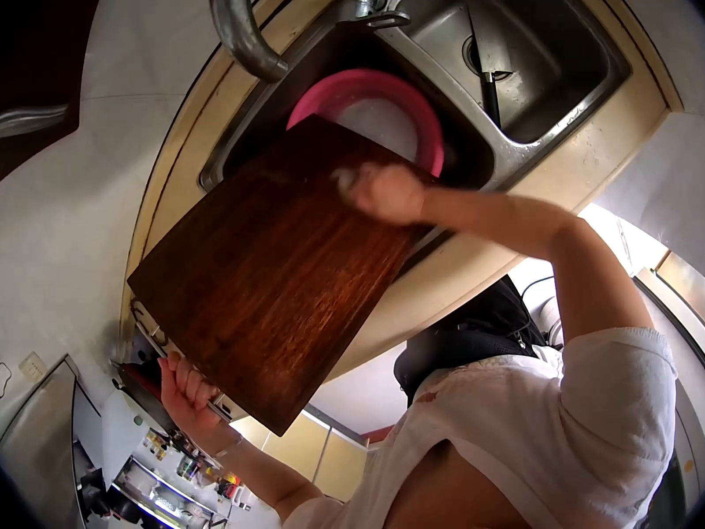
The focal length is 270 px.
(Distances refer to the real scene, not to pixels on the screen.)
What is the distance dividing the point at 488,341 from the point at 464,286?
0.097 metres

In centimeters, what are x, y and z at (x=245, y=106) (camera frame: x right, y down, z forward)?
(-17.1, -24.6, 35.1)

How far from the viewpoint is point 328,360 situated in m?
0.299

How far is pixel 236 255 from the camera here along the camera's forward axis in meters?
0.332

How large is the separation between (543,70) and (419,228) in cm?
45.8

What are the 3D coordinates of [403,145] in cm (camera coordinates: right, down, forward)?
(9.6, -22.3, 47.1)

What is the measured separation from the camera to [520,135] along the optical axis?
1.333 feet

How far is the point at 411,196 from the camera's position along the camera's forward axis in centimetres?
33.5

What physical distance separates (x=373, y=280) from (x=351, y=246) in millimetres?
55

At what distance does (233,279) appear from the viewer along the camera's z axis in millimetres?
319

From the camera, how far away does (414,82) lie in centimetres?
36.7

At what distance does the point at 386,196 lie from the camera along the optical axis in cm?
33.6

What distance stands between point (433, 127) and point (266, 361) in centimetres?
44.3

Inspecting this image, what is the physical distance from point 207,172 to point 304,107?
21.4cm

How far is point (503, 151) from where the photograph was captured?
31.8 cm

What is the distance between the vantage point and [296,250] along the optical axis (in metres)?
0.346

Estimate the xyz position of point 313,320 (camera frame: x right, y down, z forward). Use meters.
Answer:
(-0.046, 0.066, 0.311)

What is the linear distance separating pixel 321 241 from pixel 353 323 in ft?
0.378
